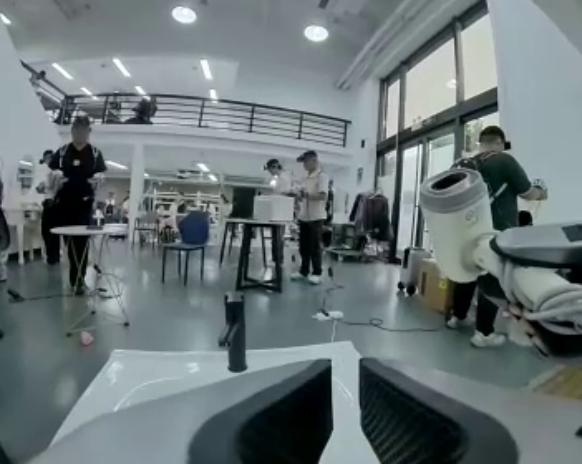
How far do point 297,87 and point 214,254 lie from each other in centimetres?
463.2

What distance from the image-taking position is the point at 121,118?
565.7 cm

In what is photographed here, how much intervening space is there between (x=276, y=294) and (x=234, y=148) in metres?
4.302

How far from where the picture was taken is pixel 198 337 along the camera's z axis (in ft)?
5.172

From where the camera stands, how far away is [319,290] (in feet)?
8.845

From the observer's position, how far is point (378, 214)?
456.2cm

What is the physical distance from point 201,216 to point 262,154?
343.4cm

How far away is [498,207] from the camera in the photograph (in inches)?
50.60

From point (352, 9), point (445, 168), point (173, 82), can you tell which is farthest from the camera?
point (173, 82)

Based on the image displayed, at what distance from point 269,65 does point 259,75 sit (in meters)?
0.380

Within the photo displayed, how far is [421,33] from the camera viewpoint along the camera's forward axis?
11.537 feet

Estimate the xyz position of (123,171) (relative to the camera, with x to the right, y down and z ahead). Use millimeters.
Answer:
(-4148, -1470, 5777)

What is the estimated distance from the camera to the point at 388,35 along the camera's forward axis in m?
3.989

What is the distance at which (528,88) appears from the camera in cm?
165.5

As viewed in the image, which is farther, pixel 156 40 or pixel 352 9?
pixel 156 40

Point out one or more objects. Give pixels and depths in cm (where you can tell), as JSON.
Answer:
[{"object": "counter", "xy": [196, 381]}, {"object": "dryer", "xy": [460, 222], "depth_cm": 20.0}]

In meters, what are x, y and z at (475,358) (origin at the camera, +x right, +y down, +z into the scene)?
(1.157, 0.837, 1.229)

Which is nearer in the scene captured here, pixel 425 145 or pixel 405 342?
pixel 405 342
